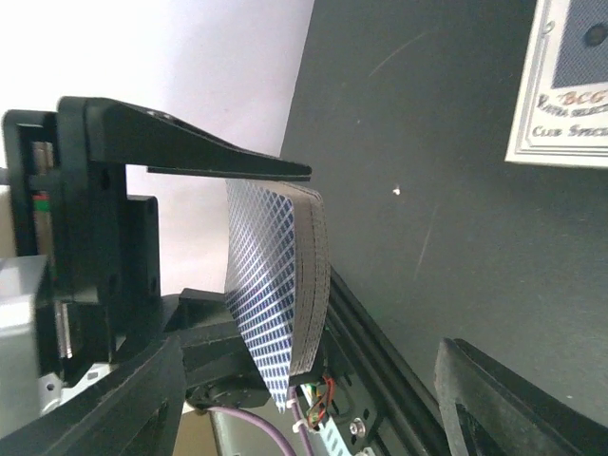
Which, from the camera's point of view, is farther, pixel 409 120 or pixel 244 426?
pixel 244 426

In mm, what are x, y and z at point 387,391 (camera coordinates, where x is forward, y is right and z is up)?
(302, 71, -133)

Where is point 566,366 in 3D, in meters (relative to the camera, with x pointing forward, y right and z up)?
(0.184, 0.133, -0.068)

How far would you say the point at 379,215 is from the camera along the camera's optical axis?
1.053 ft

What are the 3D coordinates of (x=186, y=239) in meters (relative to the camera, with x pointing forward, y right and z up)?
(0.631, -0.193, -0.018)

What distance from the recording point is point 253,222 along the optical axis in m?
0.136

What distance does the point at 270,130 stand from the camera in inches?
22.90

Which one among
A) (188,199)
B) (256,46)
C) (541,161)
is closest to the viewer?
(541,161)

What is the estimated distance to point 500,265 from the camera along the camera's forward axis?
0.713ft

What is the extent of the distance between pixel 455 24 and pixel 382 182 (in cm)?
12.6

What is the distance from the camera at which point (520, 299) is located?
206mm

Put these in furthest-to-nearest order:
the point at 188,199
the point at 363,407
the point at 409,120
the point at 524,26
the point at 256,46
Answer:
the point at 188,199 > the point at 256,46 > the point at 363,407 > the point at 409,120 > the point at 524,26

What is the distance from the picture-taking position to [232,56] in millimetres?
508

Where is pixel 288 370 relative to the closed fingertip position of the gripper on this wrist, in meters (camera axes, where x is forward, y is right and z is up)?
(0.011, -0.006, -0.007)

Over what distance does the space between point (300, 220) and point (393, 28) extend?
0.273m

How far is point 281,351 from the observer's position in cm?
11.2

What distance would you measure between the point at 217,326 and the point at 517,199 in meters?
0.176

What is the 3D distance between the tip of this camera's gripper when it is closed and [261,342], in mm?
36

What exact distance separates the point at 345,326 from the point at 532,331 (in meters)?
0.184

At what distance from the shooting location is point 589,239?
17.6 centimetres

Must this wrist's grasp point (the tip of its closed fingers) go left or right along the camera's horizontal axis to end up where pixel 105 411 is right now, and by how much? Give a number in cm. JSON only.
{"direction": "left", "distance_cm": 3.4}

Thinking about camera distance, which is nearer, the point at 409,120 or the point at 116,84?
the point at 409,120

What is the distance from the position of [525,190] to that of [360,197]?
0.158m

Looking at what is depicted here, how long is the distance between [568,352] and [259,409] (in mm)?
449

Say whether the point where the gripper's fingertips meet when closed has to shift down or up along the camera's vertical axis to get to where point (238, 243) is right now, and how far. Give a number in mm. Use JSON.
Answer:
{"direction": "up", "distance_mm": 27}

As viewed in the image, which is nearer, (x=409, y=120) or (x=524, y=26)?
(x=524, y=26)

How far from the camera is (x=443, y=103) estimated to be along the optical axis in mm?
259
